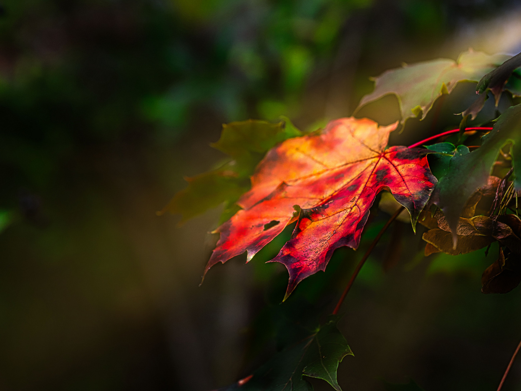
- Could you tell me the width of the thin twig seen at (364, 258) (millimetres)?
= 2
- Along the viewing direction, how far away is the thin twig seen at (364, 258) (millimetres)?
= 223
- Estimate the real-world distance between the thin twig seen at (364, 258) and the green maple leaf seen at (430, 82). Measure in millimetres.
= 116
